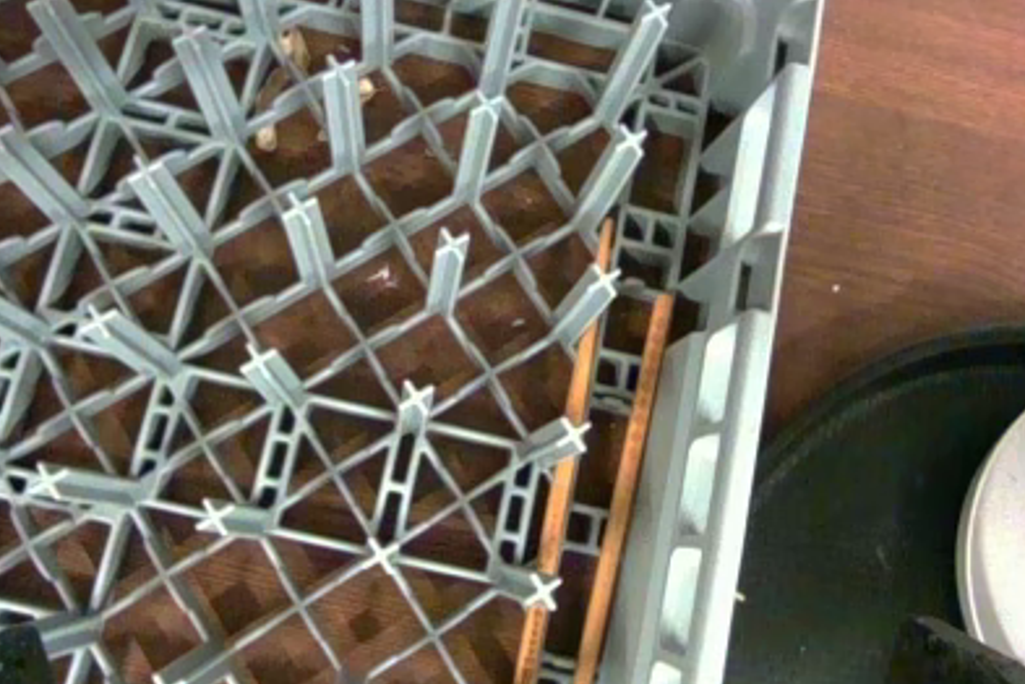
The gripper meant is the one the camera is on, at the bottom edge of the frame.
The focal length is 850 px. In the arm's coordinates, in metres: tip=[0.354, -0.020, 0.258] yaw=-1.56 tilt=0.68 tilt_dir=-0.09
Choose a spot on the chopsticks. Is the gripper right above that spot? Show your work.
Chopsticks: at (619, 515)
Where the gripper would land: (417, 589)
Gap right in the image ≈ 0.081 m
Gap up in the image ≈ 0.031 m
Image right, in the arm's axes = (cos(yaw), sin(yaw)) = (cos(-1.56), sin(-1.56)) = (0.011, -1.000)
Image up, in the arm's axes = (-sin(yaw), cos(yaw)) = (1.000, 0.011)
Move = gap right · image right + gap up · image up = 0.081 · (0.011, -1.000) + 0.031 · (1.000, 0.011) = (0.032, -0.081) m
New position = tip + move = (0.354, -0.020) + (0.032, -0.081) = (0.386, -0.101) m
Distance to move = √(0.032² + (-0.081)²) = 0.087 m
Lined up (within 0.02 m)? 0.087 ≥ 0.02, so no
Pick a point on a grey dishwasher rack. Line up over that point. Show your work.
Grey dishwasher rack: at (165, 369)
Where the gripper would land: (417, 589)
Gap right in the image ≈ -0.105 m
Gap up in the image ≈ 0.086 m
Image right, in the arm's axes = (cos(yaw), sin(yaw)) = (cos(-1.56), sin(-1.56)) = (0.011, -1.000)
Image up, in the arm's axes = (-sin(yaw), cos(yaw)) = (1.000, 0.011)
Move = gap right · image right + gap up · image up = -0.105 · (0.011, -1.000) + 0.086 · (1.000, 0.011) = (0.085, 0.106) m
New position = tip + move = (0.354, -0.020) + (0.085, 0.106) = (0.439, 0.086) m
Distance to move = √(0.085² + 0.106²) = 0.136 m
Lined up already (within 0.02 m)? 0.136 ≥ 0.02, so no
